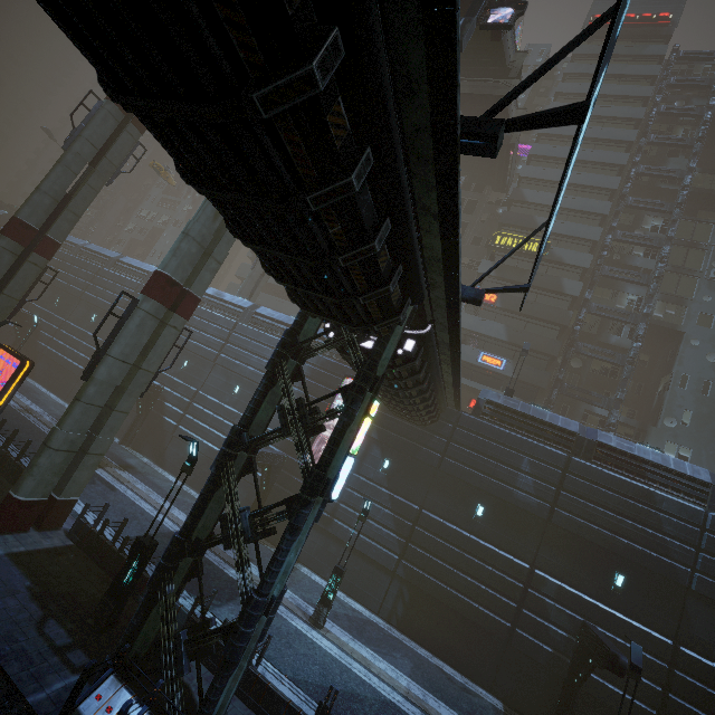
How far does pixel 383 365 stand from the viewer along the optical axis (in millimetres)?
10000

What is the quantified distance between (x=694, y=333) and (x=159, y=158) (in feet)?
261

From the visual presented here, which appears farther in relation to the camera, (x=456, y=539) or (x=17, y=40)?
(x=17, y=40)

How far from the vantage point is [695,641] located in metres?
15.6

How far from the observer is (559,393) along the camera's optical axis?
104 ft

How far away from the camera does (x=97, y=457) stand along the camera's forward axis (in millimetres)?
13773

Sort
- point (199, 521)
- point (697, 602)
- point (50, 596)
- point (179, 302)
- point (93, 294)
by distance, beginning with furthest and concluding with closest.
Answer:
point (93, 294) → point (697, 602) → point (179, 302) → point (50, 596) → point (199, 521)

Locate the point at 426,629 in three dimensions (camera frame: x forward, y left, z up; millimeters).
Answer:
(18281, -3513, -13911)

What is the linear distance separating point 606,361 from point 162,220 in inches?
2489

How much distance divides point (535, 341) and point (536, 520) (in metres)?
17.0

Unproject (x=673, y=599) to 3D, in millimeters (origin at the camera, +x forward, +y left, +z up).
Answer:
(16234, -14332, -10984)

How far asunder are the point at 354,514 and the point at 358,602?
4.43 m

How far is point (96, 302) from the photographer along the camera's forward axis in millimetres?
33281

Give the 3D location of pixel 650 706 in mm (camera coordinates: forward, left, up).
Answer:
(15289, -12542, -14931)

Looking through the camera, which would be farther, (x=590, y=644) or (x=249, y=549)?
(x=249, y=549)

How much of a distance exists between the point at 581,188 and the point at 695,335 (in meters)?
16.9

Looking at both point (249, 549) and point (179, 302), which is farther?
point (249, 549)

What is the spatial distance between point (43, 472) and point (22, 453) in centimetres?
469

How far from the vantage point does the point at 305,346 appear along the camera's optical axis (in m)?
11.0

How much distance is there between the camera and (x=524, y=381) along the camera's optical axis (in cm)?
3011

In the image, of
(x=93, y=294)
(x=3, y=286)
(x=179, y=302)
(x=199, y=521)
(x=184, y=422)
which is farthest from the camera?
(x=93, y=294)

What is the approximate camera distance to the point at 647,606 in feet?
53.8

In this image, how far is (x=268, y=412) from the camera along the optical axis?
10.4 metres
